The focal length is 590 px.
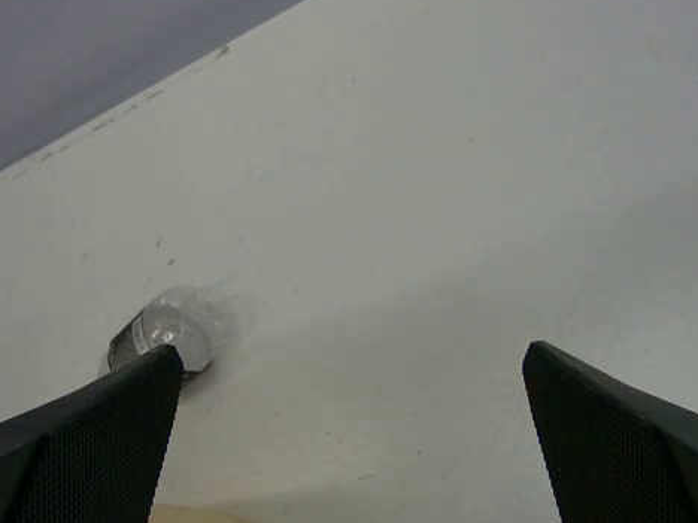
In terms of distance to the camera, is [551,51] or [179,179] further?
[179,179]

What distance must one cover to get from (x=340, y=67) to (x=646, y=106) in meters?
0.245

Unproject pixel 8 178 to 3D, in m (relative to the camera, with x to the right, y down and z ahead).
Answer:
(-0.377, -0.092, 0.651)

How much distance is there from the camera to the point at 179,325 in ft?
1.349

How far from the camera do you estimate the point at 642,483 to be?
0.087 metres

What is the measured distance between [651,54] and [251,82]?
0.331 m

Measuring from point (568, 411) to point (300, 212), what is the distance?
1.217ft

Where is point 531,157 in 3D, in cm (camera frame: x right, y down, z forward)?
(12.7, -7.2, 40.7)

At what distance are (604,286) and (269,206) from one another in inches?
10.45

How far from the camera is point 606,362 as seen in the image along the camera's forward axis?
34.3cm

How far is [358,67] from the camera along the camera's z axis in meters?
0.497

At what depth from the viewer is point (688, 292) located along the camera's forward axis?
338 millimetres

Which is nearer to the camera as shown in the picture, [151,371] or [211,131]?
[151,371]

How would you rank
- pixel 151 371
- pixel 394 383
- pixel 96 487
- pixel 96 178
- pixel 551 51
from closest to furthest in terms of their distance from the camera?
1. pixel 96 487
2. pixel 151 371
3. pixel 394 383
4. pixel 551 51
5. pixel 96 178

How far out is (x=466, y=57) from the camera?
0.456 m

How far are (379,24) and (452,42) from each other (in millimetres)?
73

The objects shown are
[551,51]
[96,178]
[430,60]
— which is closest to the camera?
[551,51]

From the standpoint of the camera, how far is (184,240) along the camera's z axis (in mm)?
514

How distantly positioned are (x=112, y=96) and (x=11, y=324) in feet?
0.836

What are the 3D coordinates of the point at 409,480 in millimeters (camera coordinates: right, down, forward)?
(38, 139, 368)

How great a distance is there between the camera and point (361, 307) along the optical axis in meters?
0.422

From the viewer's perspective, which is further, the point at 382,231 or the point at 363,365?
the point at 382,231

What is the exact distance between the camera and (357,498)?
0.377m
